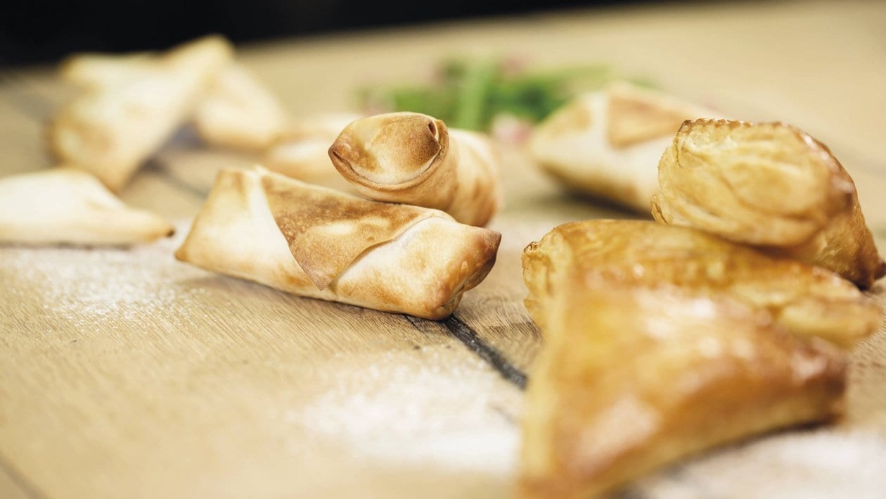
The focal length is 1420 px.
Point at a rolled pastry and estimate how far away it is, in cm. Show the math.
Position in the image: (337, 245)
Edges: (194, 221), (486, 271)
Size in the image = √((486 − 194)² + (271 − 221)²) = 296 px
Real size ≈ 9.2 cm
Depth = focal length × real size / size in the image = 1420 × 9.2 / 296 = 44.1 cm
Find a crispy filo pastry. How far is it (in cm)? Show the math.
Position in the image: (701, 276)
Edges: (528, 246), (879, 310)
Size in the image = √((879 − 528)² + (310 − 246)²) = 357 px
Real size ≈ 9.8 cm
Depth = focal length × real size / size in the image = 1420 × 9.8 / 357 = 39.0 cm
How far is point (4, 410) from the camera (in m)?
0.390
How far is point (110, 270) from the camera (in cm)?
48.4
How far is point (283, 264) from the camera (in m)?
0.445
